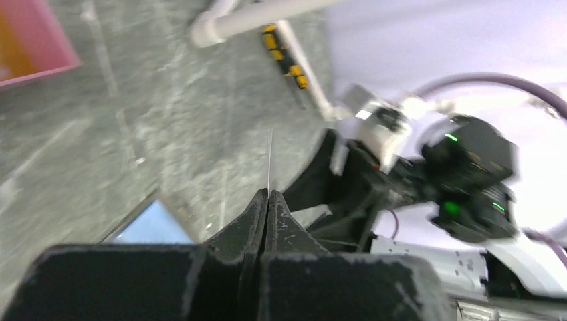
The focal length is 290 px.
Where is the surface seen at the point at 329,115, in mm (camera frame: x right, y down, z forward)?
(116, -117, 718)

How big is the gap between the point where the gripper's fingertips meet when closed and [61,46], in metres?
0.23

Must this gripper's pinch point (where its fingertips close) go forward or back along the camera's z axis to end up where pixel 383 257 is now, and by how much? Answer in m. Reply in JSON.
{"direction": "back", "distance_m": 0.116}

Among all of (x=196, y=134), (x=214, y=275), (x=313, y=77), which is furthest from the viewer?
(x=313, y=77)

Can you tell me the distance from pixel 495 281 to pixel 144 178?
56.4cm

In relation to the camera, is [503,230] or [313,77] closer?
[503,230]

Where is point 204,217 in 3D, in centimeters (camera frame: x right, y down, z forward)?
(-11.6, 8.1, 42.5)

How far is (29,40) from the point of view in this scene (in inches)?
9.50

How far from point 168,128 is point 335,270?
383 mm

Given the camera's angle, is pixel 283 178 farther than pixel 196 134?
Yes

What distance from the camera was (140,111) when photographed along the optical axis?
1.135ft

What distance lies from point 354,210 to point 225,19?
0.922 ft

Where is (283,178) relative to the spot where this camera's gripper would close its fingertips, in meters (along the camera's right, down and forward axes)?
(0.008, 0.015, 0.448)

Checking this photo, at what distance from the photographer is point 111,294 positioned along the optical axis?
0.03 metres

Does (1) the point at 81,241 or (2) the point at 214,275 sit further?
(1) the point at 81,241

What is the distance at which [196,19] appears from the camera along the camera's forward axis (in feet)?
1.36

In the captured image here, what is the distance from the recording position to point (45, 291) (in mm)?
31

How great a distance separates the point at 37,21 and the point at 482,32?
2.597ft

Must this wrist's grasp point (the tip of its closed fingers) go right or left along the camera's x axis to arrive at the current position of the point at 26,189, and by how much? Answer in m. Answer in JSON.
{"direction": "left", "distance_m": 0.226}

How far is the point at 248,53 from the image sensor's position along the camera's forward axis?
0.51 meters

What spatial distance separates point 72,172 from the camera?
28.7cm

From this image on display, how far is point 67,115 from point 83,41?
8.0 cm

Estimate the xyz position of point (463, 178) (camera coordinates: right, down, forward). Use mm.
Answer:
(174, 15, 277)

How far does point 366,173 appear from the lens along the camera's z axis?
27.3cm

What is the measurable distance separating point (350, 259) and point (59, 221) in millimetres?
335

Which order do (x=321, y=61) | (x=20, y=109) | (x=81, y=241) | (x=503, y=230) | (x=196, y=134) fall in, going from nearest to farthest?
1. (x=20, y=109)
2. (x=81, y=241)
3. (x=503, y=230)
4. (x=196, y=134)
5. (x=321, y=61)

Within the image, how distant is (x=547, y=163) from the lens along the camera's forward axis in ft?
2.15
